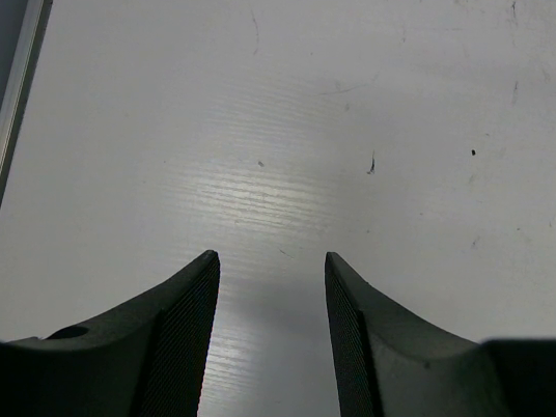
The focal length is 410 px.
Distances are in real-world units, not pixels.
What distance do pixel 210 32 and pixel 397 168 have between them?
14.8 cm

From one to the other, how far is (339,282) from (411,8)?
225 millimetres

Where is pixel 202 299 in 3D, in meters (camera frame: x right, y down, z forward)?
(-0.022, 0.027, 0.120)

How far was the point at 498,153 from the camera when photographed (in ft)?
0.831

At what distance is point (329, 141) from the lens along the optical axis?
0.254 metres

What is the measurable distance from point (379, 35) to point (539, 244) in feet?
0.547

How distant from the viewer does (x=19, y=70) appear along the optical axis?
0.263 meters

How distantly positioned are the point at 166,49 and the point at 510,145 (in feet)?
0.748

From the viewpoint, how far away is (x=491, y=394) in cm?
3.7

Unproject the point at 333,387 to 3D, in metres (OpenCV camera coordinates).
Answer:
(0.033, 0.106, 0.238)

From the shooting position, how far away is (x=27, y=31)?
10.53 inches

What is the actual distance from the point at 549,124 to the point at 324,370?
0.211m

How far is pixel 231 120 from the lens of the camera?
0.255 meters

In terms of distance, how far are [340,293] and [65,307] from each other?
0.199 m

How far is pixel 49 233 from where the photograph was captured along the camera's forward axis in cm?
24.7

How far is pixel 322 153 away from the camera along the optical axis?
0.253m

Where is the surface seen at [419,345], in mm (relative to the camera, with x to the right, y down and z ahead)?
(24, 24, 69)

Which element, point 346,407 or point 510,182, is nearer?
point 346,407

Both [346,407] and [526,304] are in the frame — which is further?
[526,304]

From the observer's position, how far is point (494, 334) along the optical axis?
241mm
